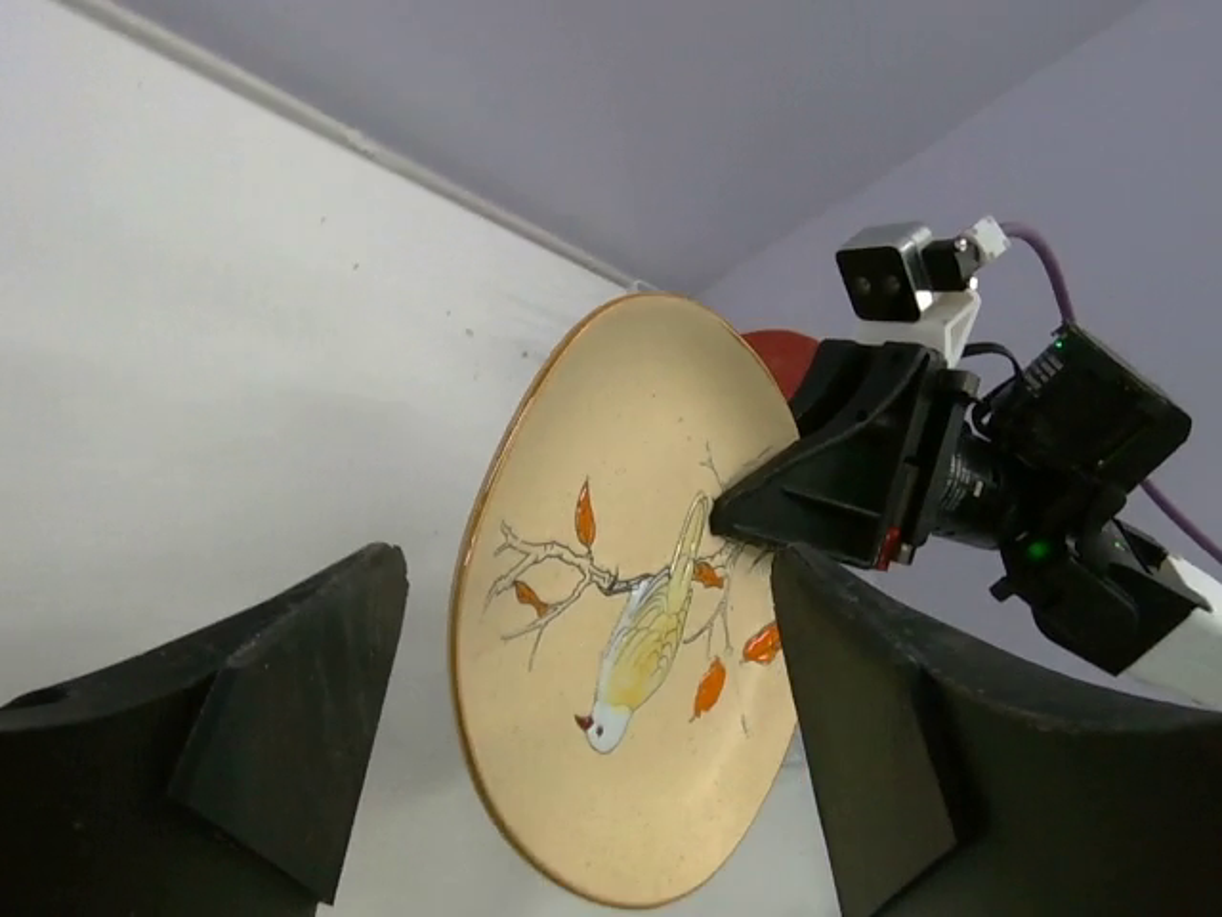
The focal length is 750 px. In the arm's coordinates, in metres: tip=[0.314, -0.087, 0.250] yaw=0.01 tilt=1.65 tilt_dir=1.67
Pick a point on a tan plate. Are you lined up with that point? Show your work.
Tan plate: pixel (625, 705)
Going straight down, the gripper lands at: (91, 841)
Error right in the image ≈ 0.093 m
Error up in the image ≈ 0.029 m
Image right, in the arm's axes = (cos(yaw), sin(yaw)) = (cos(0.01), sin(0.01)) = (1.000, 0.010)
Image up, in the arm's axes = (-sin(yaw), cos(yaw)) = (-0.010, 1.000)
Move = error right * image right + error up * image up = 0.093 * (1.000, 0.010) + 0.029 * (-0.010, 1.000) = (0.093, 0.030) m
New position = tip + move = (0.314, -0.087) + (0.093, 0.030) = (0.407, -0.057) m
Length of the move = sqrt(0.093^2 + 0.030^2) = 0.098 m
Lined up (within 0.02 m)? 0.098 >= 0.02, so no
